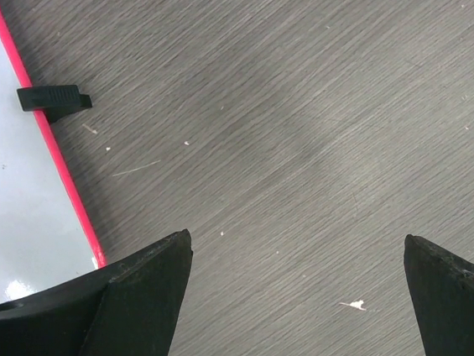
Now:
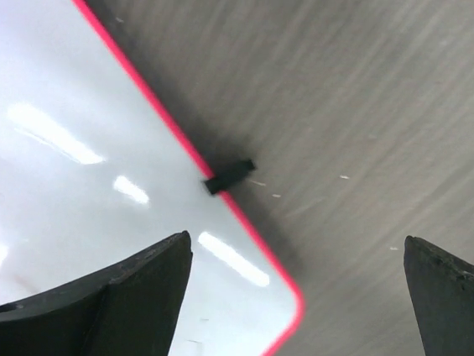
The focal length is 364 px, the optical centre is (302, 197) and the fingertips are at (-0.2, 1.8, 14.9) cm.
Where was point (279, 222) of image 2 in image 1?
[104, 181]
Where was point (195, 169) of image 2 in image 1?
[12, 72]
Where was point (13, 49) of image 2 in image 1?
out of view
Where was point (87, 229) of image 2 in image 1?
out of view
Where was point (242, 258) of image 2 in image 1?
[51, 212]
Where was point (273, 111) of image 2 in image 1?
[127, 53]
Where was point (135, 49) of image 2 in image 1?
out of view
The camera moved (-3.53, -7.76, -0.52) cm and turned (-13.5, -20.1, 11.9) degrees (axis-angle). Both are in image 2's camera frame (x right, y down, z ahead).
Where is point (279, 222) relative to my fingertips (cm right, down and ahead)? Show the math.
Match in image 1: (104, 181)
Lens distortion: small
Corrected for the turn = (104, 181) rotated by (13.5, 20.1, -11.9) degrees = (237, 125)
Disparity in y = 125 - 222 = -97 px
Pixels from centre = 125 - 197 = -72 px
Depth = (focal length * move down - pixels from centre * move ahead) / disparity = (364 * (-7.76) - (-72) * (-0.52)) / (-97) = (-2824.64 - 37.44) / (-97) = -2862.08 / (-97) = 29.5 cm
Right of the camera = (x - centre x) * depth / focal length = (279 - 302) * 29.5 / 364 = -1.9 cm
Down from the camera = (y - centre y) * depth / focal length = (222 - 197) * 29.5 / 364 = 2.0 cm
From the fingertips = (right, down, depth) - fingertips = (-1.9, 2.0, 29.5) - (-0.2, 1.8, 14.9) = (-1.7, 0.2, 14.6) cm
If I closed now, would that point be between the fingertips? no
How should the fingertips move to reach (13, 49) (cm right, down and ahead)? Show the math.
Match in image 1: out of view, so can't triangulate
Depth ~ 24.1 cm
Right of the camera ~ -19.4 cm
Down from the camera ~ -9.9 cm
From the fingertips = (right, down, depth) - fingertips = (-19.4, -9.9, 24.1) - (-0.2, 1.8, 14.9) = (-19.2, -11.7, 9.2) cm
If I closed now, would that point be between the fingertips? no
